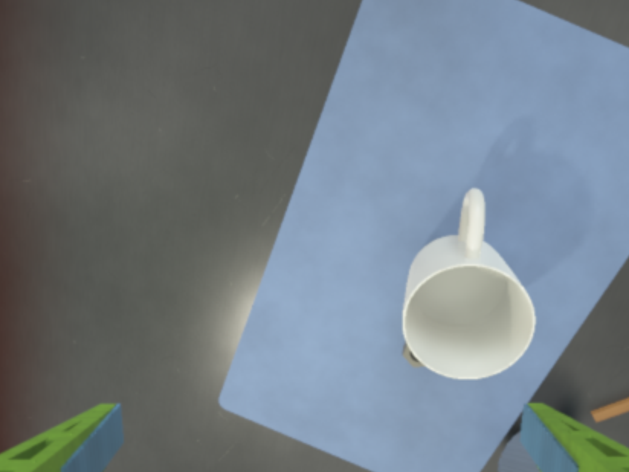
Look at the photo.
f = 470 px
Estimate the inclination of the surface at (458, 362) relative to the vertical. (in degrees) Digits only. 2
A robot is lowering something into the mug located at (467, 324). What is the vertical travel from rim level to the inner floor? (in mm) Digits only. 73
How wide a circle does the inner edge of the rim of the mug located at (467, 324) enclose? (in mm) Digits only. 83
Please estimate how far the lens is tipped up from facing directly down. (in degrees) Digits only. 20
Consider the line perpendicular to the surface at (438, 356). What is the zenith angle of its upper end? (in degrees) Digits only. 88
